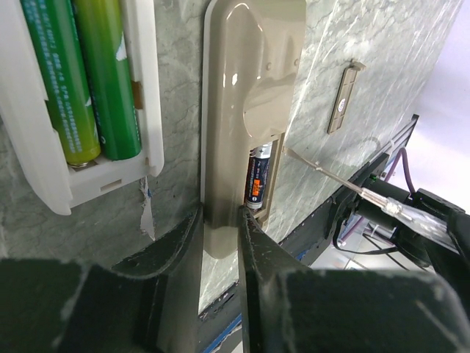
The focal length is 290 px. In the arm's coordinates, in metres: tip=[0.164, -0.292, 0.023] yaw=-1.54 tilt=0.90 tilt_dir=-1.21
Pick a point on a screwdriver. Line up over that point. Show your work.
Screwdriver: at (428, 226)
Spot straight below the gripper: (204, 201)
Gap right in the image ≈ 0.074 m
Gap up in the image ≈ -0.010 m
Image right, in the arm's axes = (cos(yaw), sin(yaw)) = (cos(-1.54), sin(-1.54)) = (0.031, -1.000)
Image up, in the arm's axes = (-sin(yaw), cos(yaw)) = (1.000, 0.031)
Move = gap right · image right + gap up · image up = 0.074 · (0.031, -1.000) + (-0.010) · (1.000, 0.031) = (-0.008, -0.074) m
New position = tip + move = (0.164, -0.292) + (-0.008, -0.074) = (0.156, -0.366) m
Distance to move = √((-0.008)² + (-0.074)²) = 0.074 m
Lined up before the move (within 0.02 m)? 0.074 ≥ 0.02, so no
